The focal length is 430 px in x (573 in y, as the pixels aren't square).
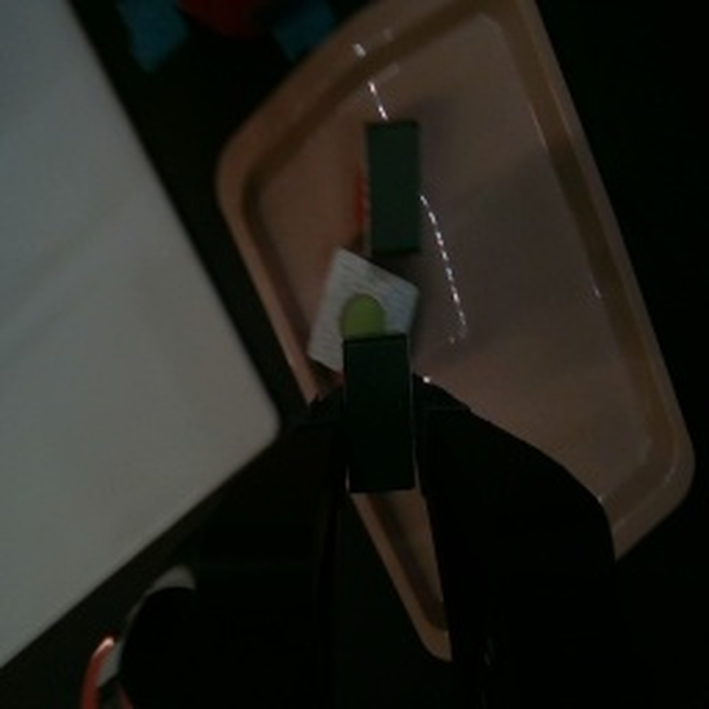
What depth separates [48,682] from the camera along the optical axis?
0.237 metres

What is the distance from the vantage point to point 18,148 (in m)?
0.202

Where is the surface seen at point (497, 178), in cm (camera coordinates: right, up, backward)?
(6.8, 6.4, -21.0)

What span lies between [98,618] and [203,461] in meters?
0.090

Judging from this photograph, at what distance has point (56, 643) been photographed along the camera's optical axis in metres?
0.234

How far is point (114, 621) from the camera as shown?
0.234m

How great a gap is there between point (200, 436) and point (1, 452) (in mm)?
101

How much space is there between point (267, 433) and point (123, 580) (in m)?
0.100

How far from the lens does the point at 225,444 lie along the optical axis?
0.224 m

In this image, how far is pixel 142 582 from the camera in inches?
9.09

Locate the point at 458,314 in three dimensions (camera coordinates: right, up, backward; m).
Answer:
(0.051, 0.016, -0.220)

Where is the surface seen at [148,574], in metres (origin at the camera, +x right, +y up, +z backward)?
(-0.112, -0.088, -0.231)

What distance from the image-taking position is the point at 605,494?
232 mm

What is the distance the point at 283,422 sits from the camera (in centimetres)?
22.3

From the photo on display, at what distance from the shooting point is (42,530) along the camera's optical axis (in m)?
0.220
